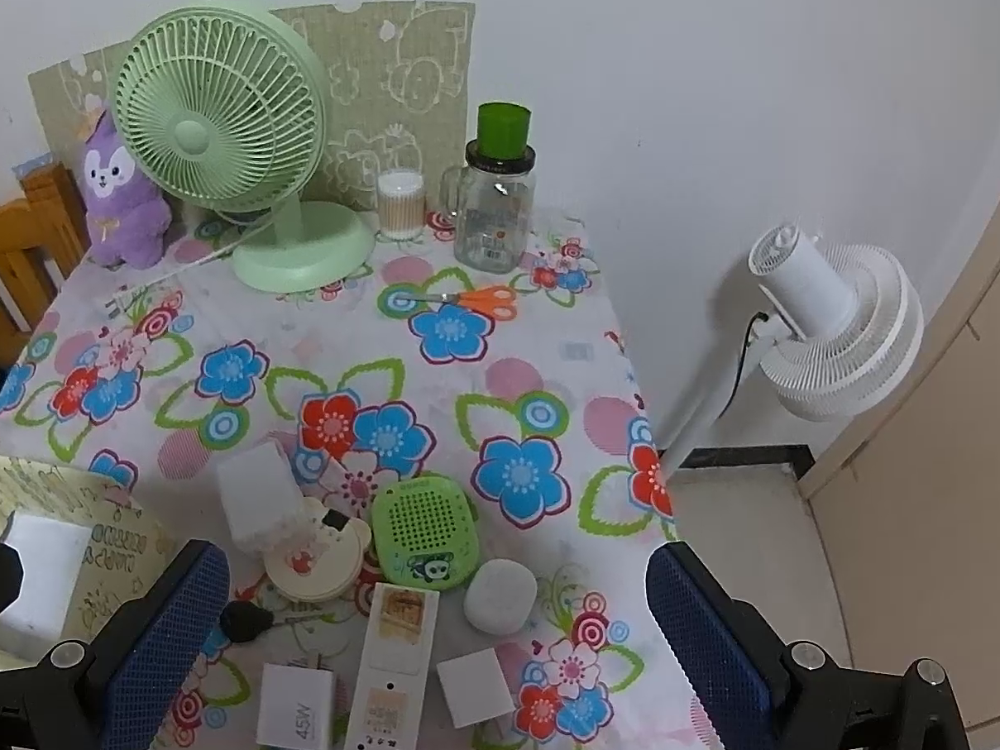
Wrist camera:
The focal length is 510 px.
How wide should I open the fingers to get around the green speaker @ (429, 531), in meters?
It's about 0.077 m across.

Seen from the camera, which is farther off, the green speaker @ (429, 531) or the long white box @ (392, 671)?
Farther: the green speaker

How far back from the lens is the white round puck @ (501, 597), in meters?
Around 0.326 m.

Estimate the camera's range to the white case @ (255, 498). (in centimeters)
Looks like 34.2 cm.

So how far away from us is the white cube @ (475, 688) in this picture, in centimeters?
About 28.1 cm from the camera.

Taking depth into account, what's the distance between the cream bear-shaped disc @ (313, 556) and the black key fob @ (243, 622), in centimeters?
It comes to 7.2 cm.

